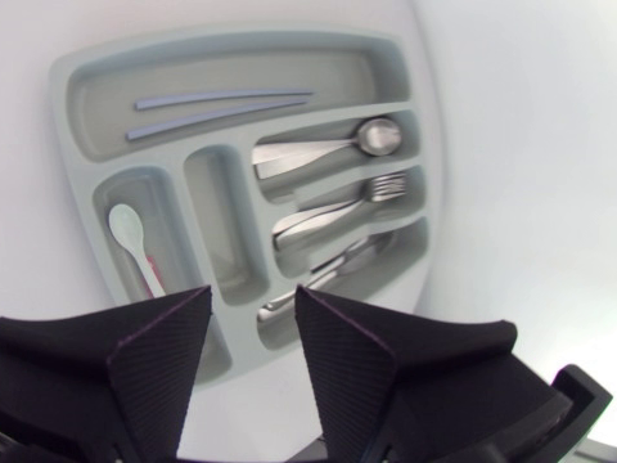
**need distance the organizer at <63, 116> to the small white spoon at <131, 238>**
roughly 104 millimetres

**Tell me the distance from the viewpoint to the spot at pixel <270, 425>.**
roughly 335 millimetres

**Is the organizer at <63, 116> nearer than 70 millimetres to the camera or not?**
nope

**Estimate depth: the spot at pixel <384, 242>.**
roughly 392 millimetres

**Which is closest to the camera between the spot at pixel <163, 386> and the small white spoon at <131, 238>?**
the spot at pixel <163, 386>

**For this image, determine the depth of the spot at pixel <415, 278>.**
roughly 488 millimetres

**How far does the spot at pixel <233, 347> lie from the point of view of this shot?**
roughly 227 millimetres

